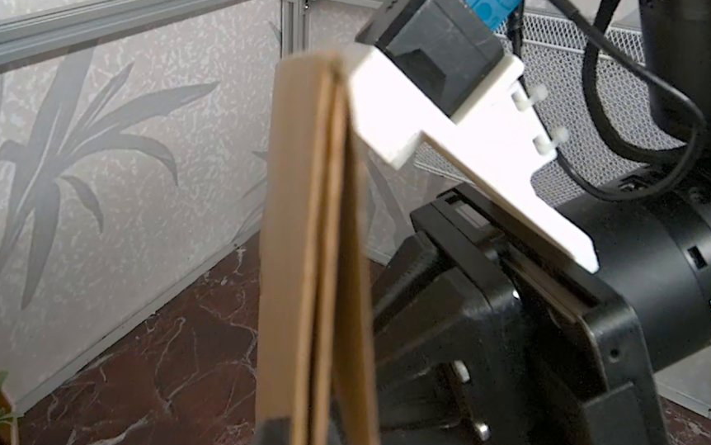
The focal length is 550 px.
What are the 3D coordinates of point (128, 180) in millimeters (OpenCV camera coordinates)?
(-295, -52, 687)

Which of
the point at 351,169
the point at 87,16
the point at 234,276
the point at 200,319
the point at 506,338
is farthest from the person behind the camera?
the point at 234,276

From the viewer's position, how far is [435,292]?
7.13 inches

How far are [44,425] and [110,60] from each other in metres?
0.384

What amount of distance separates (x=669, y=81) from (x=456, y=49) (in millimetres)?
75

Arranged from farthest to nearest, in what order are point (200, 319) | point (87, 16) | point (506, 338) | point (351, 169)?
1. point (200, 319)
2. point (87, 16)
3. point (506, 338)
4. point (351, 169)

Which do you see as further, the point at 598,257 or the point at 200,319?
the point at 200,319

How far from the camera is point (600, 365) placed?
0.154 m

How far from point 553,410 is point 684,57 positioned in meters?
0.105

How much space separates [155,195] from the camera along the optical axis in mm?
740

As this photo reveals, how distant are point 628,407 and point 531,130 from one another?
7.5cm

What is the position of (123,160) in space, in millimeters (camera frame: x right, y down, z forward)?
(-295, -74, 669)

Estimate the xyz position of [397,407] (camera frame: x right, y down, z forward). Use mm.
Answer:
(13, 59, 210)

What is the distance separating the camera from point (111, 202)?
677 mm

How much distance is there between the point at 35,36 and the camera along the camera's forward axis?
48.0 cm

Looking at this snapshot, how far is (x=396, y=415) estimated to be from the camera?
0.680 ft

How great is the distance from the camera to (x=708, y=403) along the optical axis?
0.788m

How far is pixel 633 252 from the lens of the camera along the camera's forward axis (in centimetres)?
18.4

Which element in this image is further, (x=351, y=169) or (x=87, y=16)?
(x=87, y=16)

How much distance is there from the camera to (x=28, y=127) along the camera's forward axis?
54.4 centimetres

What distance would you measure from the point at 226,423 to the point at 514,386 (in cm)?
51.8

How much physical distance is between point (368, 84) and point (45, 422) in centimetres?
62.3
